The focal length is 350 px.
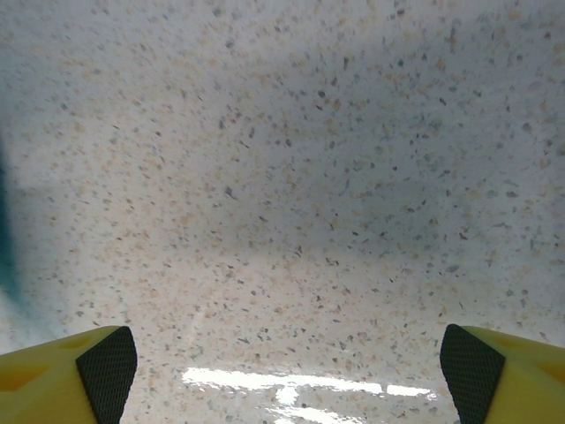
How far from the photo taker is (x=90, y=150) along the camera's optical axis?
0.602 feet

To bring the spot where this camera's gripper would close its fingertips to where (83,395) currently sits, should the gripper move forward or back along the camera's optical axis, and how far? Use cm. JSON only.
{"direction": "back", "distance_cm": 2.1}

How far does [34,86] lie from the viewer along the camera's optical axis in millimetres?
195

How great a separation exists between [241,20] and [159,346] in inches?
6.33

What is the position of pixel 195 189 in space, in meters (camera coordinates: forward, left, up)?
(0.164, 0.042, 0.012)

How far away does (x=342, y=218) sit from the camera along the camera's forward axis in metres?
0.144

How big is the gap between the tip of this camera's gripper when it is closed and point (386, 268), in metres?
0.062

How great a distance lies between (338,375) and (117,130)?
0.159 m

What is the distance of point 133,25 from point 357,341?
0.612ft

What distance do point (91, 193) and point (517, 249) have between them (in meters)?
0.199

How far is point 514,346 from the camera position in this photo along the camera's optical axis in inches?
2.96

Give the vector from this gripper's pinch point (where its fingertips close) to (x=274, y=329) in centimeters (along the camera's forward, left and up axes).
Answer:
(6.0, 0.6, -1.6)

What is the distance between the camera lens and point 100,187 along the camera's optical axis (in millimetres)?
182

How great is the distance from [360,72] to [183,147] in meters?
0.088

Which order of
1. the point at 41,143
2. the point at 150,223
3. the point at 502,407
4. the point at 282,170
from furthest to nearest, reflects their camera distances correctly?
the point at 41,143 → the point at 150,223 → the point at 282,170 → the point at 502,407

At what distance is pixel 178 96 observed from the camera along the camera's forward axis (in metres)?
0.167

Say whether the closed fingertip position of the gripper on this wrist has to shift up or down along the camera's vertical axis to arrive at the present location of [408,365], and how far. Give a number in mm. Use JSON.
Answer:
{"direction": "down", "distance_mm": 25}

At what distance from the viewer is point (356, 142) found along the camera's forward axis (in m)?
0.142

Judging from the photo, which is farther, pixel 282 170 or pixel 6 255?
pixel 6 255

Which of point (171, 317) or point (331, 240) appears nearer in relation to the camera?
point (331, 240)

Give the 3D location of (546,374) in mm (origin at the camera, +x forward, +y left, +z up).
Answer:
(67, -52, -31)

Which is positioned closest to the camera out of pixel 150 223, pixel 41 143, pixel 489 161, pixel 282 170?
pixel 489 161

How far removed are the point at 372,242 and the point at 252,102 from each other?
8.1 centimetres

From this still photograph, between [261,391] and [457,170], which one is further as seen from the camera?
[261,391]

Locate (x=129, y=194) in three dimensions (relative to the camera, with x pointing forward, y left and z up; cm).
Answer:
(17.6, 7.9, 1.1)

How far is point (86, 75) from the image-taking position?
7.25 inches

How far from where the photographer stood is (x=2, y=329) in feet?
0.670
